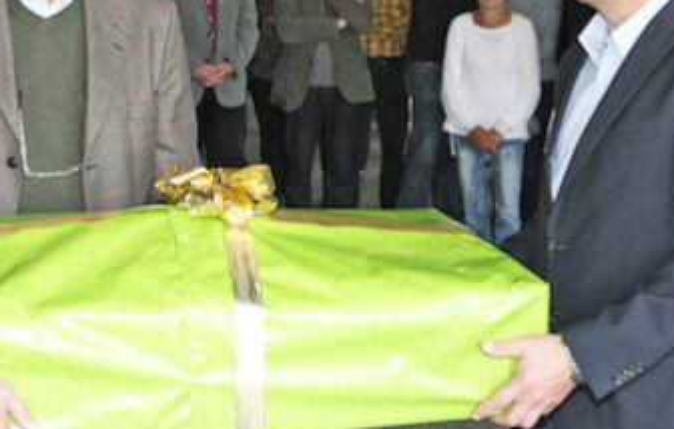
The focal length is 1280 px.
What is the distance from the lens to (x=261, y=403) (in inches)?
61.5

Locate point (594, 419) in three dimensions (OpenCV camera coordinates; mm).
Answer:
(360, 288, 1828)

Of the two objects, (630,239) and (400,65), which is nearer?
(630,239)

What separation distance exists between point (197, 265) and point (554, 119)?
0.74 metres

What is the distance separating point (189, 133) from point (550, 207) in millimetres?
835

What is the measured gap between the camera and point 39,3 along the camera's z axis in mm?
2317

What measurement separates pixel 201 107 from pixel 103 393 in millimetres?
5295

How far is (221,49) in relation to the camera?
21.2 ft

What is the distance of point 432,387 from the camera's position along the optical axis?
1622 mm

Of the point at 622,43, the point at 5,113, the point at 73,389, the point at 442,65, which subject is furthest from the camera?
the point at 442,65

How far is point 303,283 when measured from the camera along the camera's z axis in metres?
1.58

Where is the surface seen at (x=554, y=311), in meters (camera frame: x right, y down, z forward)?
(0.31, 0.14, 1.88)

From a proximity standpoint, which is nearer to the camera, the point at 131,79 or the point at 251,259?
the point at 251,259

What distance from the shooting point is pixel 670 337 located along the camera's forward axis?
66.4 inches

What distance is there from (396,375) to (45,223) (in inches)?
21.1

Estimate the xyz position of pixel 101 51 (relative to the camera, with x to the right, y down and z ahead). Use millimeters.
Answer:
(-432, -300, 2315)

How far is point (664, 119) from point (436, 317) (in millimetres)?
418

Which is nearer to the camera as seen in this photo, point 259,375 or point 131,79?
point 259,375

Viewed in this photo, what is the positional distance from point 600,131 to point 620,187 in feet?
0.28

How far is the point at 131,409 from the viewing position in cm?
154

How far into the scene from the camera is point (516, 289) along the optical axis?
5.35 feet

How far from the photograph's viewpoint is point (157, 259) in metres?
1.60

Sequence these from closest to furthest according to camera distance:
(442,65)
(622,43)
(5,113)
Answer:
(622,43), (5,113), (442,65)
